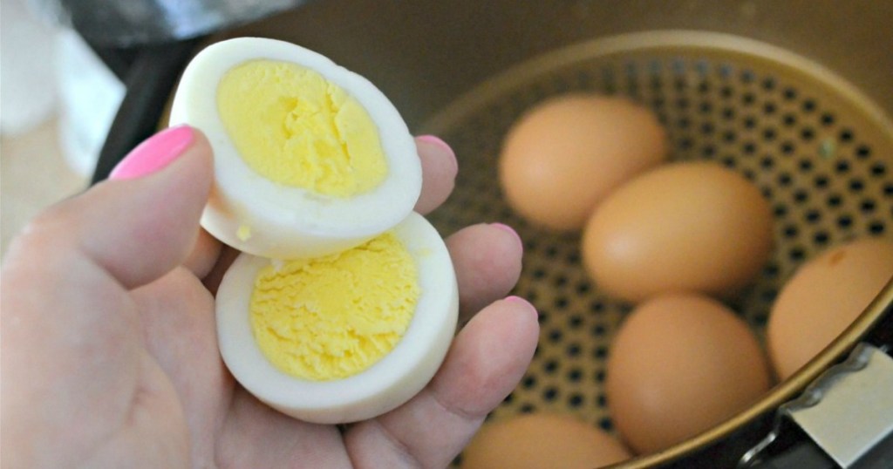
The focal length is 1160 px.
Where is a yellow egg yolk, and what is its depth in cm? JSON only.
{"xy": [301, 128], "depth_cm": 24.4}
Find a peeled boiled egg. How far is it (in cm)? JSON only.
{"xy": [296, 148], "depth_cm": 24.0}
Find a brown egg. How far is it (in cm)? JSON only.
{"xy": [678, 233], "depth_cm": 30.5}
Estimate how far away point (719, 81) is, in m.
0.372
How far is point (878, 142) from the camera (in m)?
0.338
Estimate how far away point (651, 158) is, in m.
0.338
